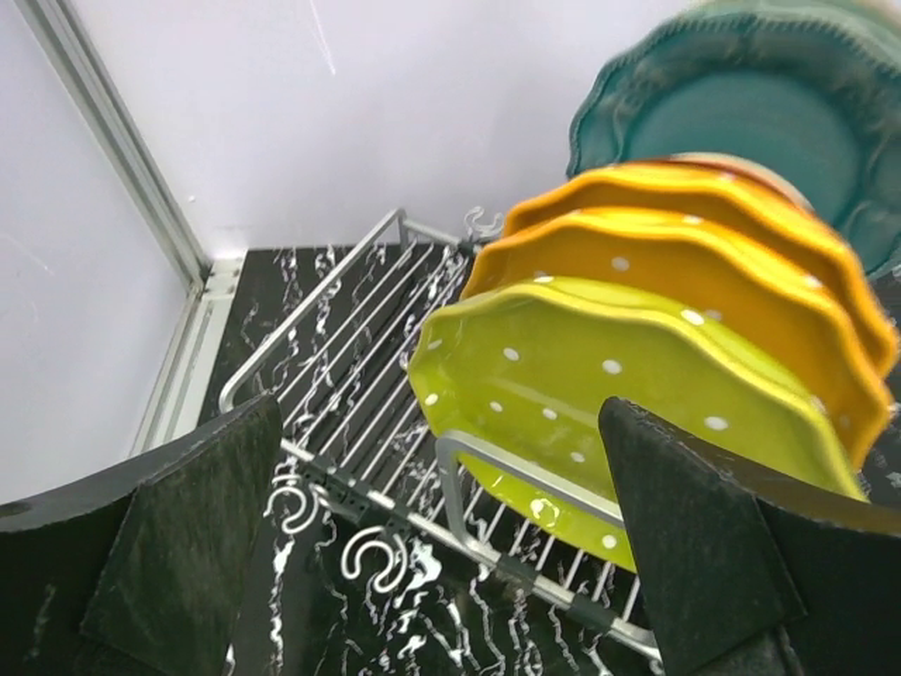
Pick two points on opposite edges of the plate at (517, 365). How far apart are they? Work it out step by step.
Physical size ≈ 16.1 cm
Opposite edges: (426, 322), (854, 475)
Apparent size = √((854 − 426)² + (475 − 322)²) = 455 px
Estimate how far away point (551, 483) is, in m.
0.264
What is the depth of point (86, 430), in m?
0.526
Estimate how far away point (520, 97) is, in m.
0.570
